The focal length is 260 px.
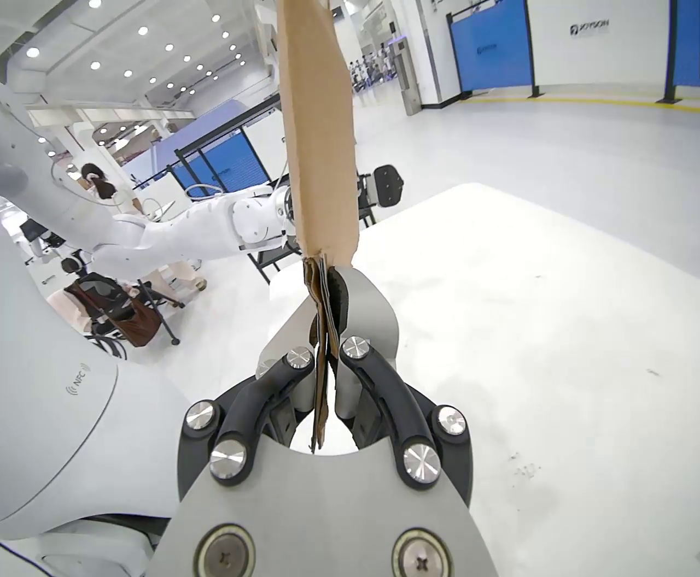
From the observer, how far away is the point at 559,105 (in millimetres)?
2218

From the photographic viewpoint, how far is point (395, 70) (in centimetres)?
410.3

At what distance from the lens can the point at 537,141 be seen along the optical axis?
1.95 m

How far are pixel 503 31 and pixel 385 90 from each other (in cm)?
224.9

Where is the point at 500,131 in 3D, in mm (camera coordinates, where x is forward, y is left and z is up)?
(2373, -1644, 1570)

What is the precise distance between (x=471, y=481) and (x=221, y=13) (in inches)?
246.79

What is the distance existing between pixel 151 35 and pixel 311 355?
5.78m

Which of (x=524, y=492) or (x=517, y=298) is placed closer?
(x=524, y=492)

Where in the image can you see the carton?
[316,137]

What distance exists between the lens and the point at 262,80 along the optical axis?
4389 mm

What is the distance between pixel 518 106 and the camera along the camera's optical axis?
8.597 feet

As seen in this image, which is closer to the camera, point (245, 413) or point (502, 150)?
point (245, 413)

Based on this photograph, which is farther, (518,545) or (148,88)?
(148,88)

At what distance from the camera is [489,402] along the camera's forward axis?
0.29m

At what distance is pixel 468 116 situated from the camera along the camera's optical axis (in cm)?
307.8

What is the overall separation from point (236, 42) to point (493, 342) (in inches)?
243.14

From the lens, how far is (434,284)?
17.90 inches

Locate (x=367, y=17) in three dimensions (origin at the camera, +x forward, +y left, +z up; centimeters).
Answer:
(395.2, -60.6, 459.1)
